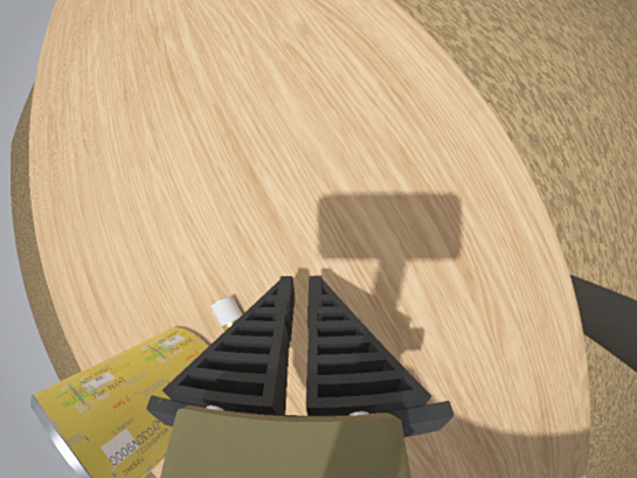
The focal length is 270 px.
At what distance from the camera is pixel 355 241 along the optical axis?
0.131m

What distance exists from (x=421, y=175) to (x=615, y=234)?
1.276 m

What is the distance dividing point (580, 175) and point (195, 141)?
1.200 m

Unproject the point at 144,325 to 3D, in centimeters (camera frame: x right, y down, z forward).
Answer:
(-14.4, 7.2, 18.2)

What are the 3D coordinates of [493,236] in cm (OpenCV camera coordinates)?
(8.6, -0.1, 11.2)

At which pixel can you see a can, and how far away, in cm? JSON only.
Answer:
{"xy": [115, 414], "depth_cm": 7.8}

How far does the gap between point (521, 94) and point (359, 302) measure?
1.081 meters

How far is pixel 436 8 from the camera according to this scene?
2.377ft

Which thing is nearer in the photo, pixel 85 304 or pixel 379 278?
pixel 379 278

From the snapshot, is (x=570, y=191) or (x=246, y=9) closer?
(x=246, y=9)

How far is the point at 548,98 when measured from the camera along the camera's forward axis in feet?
2.142

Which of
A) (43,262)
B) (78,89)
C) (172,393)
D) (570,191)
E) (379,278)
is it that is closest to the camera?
(172,393)

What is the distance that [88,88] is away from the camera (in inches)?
7.55

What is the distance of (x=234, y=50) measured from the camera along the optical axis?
0.457ft

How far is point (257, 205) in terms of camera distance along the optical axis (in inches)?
5.63

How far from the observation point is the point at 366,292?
13.2 centimetres

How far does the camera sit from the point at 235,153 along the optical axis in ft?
0.473

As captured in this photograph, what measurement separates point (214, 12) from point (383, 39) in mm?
135
